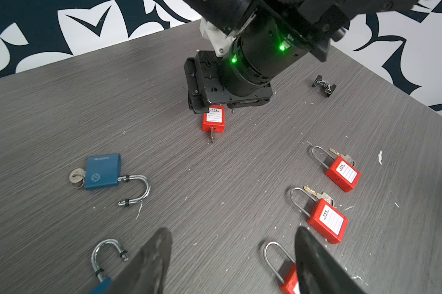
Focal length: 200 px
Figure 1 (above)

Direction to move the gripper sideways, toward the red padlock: right.
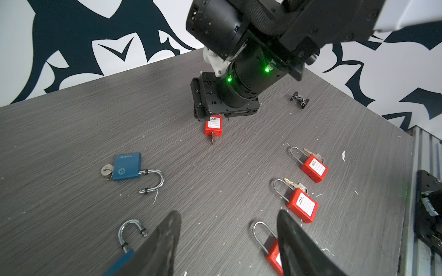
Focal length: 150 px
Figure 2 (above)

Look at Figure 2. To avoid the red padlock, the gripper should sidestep left.
